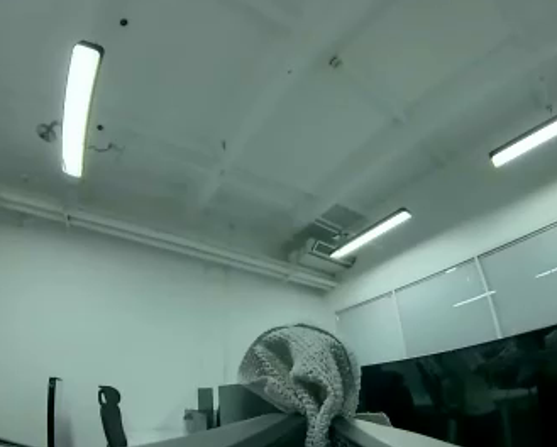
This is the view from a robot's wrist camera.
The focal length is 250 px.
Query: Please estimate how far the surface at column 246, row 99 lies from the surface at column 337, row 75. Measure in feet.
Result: 2.7
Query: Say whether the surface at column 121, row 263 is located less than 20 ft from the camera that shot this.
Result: Yep
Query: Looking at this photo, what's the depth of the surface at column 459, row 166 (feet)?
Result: 9.6
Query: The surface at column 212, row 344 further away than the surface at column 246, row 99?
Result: Yep
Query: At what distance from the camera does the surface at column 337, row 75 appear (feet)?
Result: 7.4
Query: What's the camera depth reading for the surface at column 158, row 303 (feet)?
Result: 9.5
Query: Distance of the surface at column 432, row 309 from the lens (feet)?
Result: 8.4
